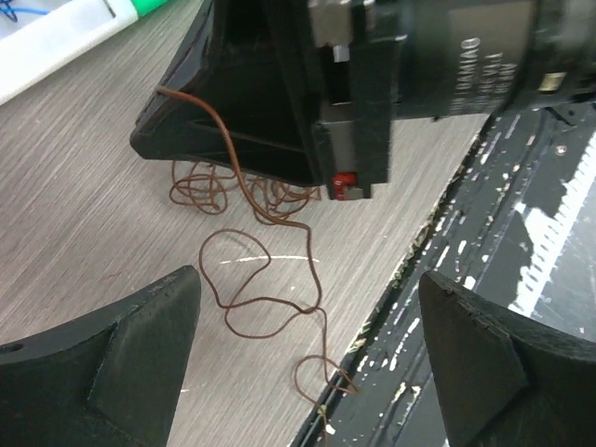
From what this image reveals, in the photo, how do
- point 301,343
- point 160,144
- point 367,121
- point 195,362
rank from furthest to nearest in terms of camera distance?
point 301,343, point 195,362, point 160,144, point 367,121

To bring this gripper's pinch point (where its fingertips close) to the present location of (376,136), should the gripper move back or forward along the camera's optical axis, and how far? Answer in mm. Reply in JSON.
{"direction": "back", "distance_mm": 41}

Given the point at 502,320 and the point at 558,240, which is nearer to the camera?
the point at 502,320

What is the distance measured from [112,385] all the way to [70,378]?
1.5 centimetres

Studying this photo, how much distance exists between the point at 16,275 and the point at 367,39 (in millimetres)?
301

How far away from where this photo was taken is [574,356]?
6.4cm

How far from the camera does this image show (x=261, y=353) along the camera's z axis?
1.034 ft

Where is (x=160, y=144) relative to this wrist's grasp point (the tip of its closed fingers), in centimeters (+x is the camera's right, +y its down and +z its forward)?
(-5.8, -5.0, 1.1)

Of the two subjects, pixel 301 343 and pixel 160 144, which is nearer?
pixel 160 144

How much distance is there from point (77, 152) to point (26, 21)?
101 millimetres

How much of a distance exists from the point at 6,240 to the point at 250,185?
175mm

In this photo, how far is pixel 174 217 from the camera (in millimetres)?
312

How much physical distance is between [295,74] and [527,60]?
0.06 meters

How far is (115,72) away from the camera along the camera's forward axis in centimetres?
31.4

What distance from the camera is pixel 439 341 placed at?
0.12 meters

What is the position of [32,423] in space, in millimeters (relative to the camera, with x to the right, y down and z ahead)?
(-41, 31, 63)

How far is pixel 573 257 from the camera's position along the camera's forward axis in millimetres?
394

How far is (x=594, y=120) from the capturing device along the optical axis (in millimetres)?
422

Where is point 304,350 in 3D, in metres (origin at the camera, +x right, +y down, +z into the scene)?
(0.006, 0.102, 0.324)

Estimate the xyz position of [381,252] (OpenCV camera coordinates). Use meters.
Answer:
(0.073, 0.026, 0.349)

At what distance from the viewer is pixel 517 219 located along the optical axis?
1.256ft

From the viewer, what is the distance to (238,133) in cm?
14.3

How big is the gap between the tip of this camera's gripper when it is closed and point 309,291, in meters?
0.18

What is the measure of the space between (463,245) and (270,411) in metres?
0.22

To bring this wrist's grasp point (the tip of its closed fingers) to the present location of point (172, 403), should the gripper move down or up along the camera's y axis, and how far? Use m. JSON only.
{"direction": "down", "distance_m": 0.035}

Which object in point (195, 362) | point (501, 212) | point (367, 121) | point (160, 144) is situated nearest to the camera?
point (367, 121)

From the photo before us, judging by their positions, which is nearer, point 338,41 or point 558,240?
point 338,41
